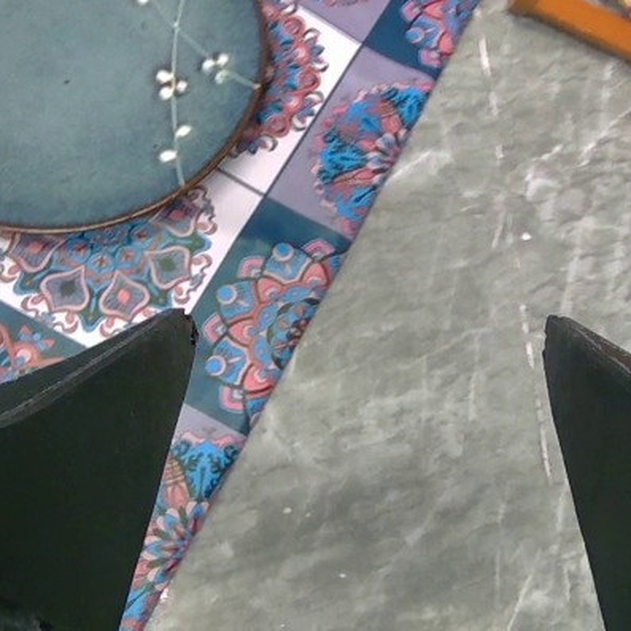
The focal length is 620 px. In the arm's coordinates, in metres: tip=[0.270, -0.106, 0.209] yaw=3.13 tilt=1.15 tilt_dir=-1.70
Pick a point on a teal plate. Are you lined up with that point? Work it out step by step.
Teal plate: pixel (78, 46)
Going straight down, the gripper lands at: (286, 376)
Offset right in the picture ≈ -0.124 m
Offset up in the picture ≈ 0.171 m
Picture right, in the arm's axes = (cos(yaw), sin(yaw)) = (cos(3.13), sin(3.13)) = (-1.000, 0.012)
Picture up, in the arm's axes = (-sin(yaw), cos(yaw)) = (-0.012, -1.000)
Move = offset right * picture right + offset up * picture up = -0.124 * (-1.000, 0.012) + 0.171 * (-0.012, -1.000) = (0.122, -0.172) m
New position = tip + move = (0.270, -0.106) + (0.122, -0.172) = (0.392, -0.278) m
Length of the move = sqrt(0.122^2 + (-0.172)^2) = 0.211 m
Lined up (within 0.02 m)? 0.211 >= 0.02, so no
